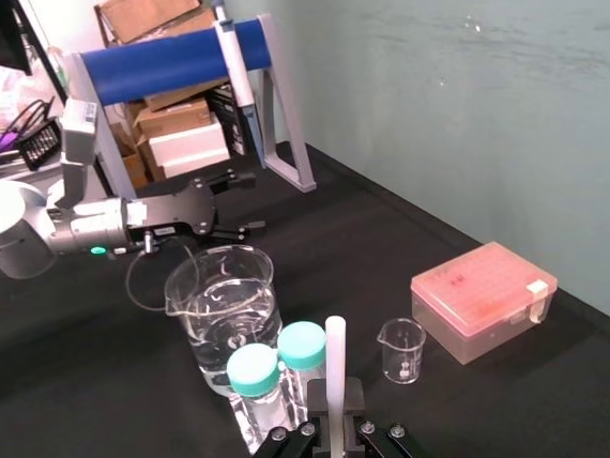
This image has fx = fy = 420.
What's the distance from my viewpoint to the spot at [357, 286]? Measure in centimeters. 51.1 cm
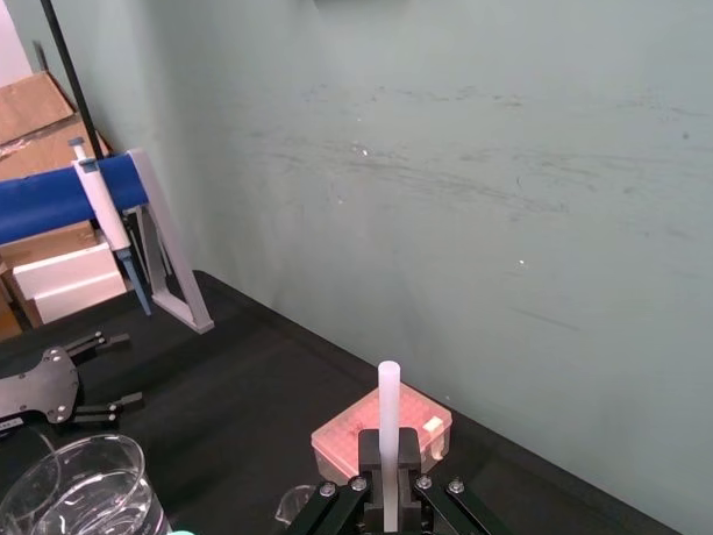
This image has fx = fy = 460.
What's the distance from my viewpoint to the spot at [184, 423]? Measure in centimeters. 53.7 cm
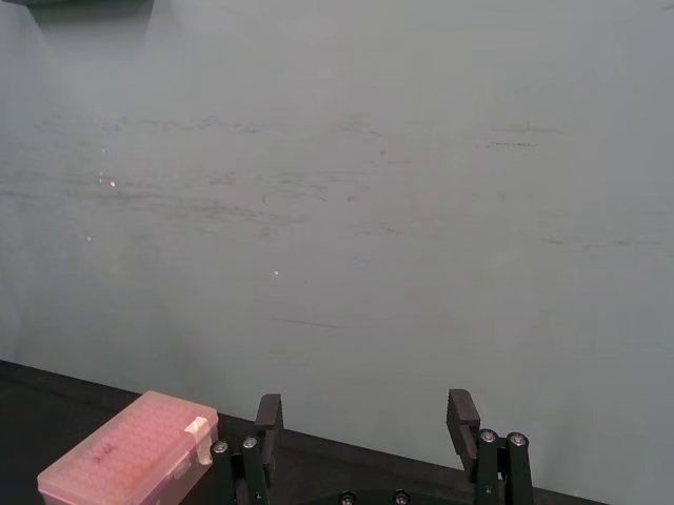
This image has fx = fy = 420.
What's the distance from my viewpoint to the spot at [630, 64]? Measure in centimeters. 47.4 cm
